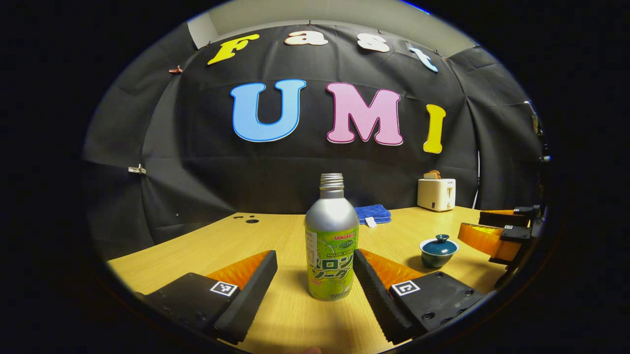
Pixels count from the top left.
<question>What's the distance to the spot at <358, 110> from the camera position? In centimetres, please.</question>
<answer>approx. 59.1 centimetres</answer>
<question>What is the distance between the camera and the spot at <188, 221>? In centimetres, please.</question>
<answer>approx. 54.9 centimetres</answer>
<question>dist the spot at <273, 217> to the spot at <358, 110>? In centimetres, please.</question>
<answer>approx. 63.5 centimetres</answer>
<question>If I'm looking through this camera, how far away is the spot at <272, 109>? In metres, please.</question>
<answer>approx. 0.571 metres</answer>
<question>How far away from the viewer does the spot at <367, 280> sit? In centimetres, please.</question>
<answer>approx. 9.1 centimetres</answer>
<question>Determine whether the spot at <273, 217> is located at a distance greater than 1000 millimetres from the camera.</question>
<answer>no</answer>
